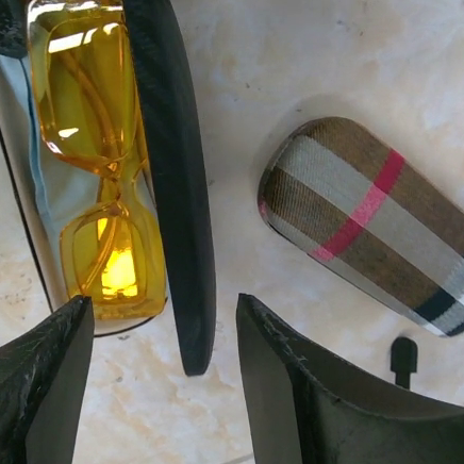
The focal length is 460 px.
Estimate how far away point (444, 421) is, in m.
0.042
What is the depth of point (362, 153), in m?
0.202
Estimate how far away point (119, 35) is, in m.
0.168
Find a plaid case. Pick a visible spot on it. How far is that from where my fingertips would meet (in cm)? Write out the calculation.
Where the fingertips would meet: pixel (164, 305), depth ~ 14.9 cm
Plaid case: pixel (380, 226), depth ~ 21.1 cm
Forward = object depth - fingertip depth = 21.1 - 14.9 = 6.2 cm
Right of the fingertips ~ 9.7 cm
Down from the fingertips ~ -2.8 cm
Total distance = sqrt(forward**2 + right**2 + down**2) = sqrt(6.2**2 + 9.7**2 + (-2.8)**2) = 11.8 cm
